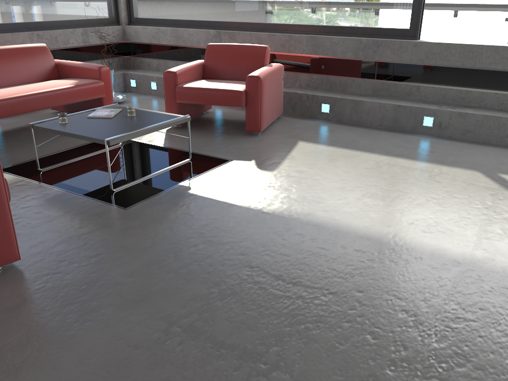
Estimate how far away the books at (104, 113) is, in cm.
467.1
